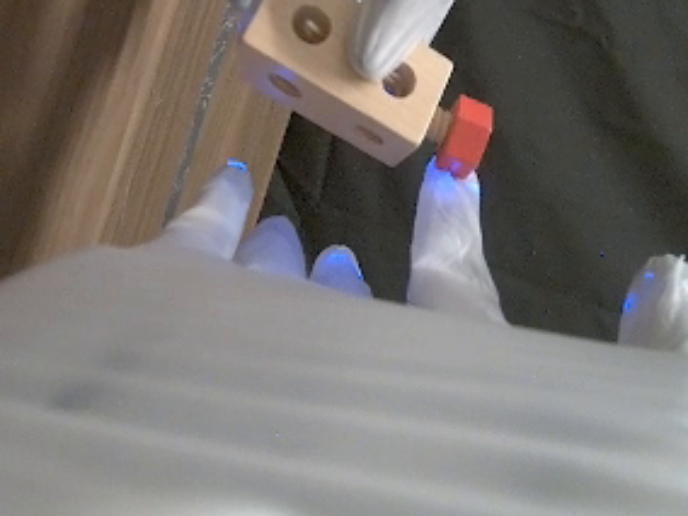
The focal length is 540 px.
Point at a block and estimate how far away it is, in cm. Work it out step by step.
Position in the image: (342, 64)
Endpoints: (255, 12), (430, 125)
Size in pixels = √((430 − 255)² + (125 − 12)²) = 208 px
True size ≈ 5.1 cm
Depth = focal length × true size / size in pixels = 540 × 5.1 / 208 = 13.2 cm
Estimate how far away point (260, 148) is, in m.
0.547
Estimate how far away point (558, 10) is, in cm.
65.1
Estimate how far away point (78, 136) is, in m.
0.252
